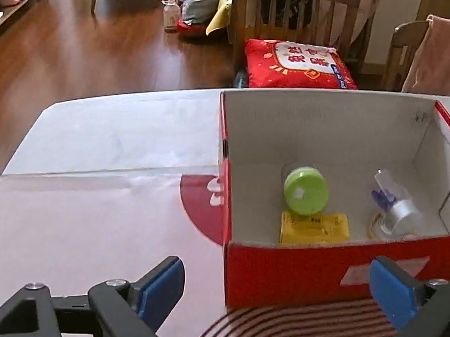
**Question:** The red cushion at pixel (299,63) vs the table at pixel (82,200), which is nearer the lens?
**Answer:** table

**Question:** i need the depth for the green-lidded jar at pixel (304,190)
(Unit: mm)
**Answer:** 374

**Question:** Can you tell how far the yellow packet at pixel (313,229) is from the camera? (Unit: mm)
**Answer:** 381

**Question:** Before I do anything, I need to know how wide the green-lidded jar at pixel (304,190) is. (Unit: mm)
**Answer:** 47

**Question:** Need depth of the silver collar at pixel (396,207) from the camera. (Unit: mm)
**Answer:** 392

